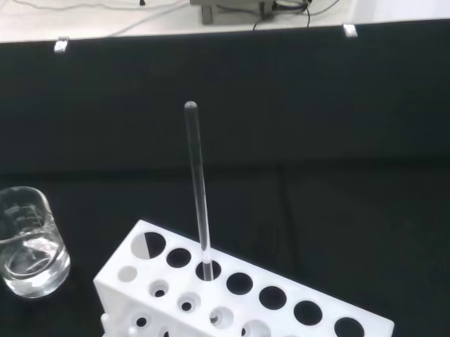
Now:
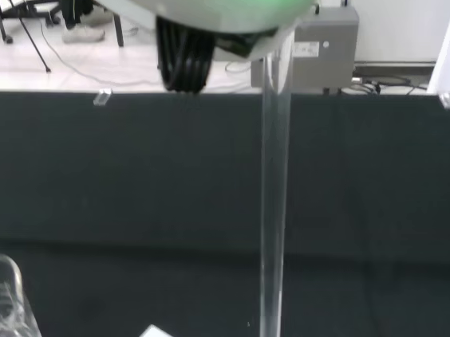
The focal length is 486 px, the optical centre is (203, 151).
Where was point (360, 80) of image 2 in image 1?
out of view
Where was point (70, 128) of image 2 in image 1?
[39, 77]
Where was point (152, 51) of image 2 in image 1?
out of view
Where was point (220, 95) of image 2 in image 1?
[164, 36]
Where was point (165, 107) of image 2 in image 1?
[118, 50]
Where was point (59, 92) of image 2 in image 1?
[20, 42]
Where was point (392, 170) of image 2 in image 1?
[302, 94]
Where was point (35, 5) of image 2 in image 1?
out of view
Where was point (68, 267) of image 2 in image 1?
[65, 190]
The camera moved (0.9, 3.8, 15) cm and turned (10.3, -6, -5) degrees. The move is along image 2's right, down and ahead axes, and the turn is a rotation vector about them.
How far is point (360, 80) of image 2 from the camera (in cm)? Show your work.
In image 1: out of view, so can't triangulate
Estimated depth ≈ 236.7 cm
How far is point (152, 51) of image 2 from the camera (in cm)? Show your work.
In image 1: out of view, so can't triangulate
Estimated depth ≈ 296.4 cm
